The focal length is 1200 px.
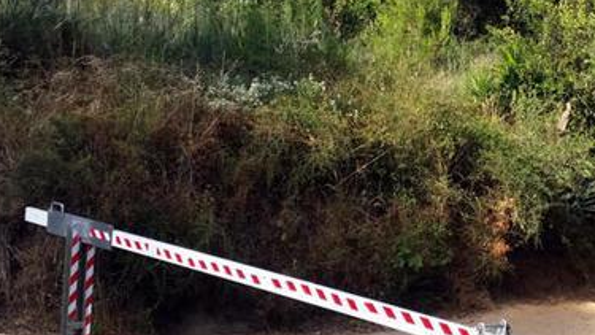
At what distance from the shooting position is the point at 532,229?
12786mm

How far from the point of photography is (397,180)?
12714 millimetres

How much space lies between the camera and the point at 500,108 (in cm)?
1420

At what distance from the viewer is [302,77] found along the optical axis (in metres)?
13.8

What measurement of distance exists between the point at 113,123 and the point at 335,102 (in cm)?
245

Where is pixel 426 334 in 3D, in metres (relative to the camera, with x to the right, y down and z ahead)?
(0.61, 0.79, 5.65)

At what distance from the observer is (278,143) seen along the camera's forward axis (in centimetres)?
1210

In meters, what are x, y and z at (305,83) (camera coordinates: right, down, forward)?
(0.09, -0.90, 12.86)

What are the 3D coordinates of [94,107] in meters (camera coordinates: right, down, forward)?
(-1.94, -0.58, 11.79)

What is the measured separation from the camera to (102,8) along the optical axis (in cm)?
1483

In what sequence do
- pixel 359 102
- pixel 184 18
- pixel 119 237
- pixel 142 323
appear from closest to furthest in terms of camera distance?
pixel 119 237
pixel 142 323
pixel 359 102
pixel 184 18

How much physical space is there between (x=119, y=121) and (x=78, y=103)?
2.07ft

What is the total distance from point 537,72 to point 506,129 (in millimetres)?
1266

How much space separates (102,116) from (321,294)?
555 centimetres

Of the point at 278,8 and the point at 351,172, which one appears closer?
the point at 351,172

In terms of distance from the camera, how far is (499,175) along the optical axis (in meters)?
13.0

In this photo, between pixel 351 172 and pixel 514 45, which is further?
pixel 514 45

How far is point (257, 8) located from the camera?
16255 mm

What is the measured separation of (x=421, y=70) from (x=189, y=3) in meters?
3.29

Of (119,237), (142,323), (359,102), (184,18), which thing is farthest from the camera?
(184,18)

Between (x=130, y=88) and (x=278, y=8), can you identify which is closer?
(x=130, y=88)

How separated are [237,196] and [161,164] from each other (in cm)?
81

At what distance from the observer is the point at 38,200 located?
35.5 feet
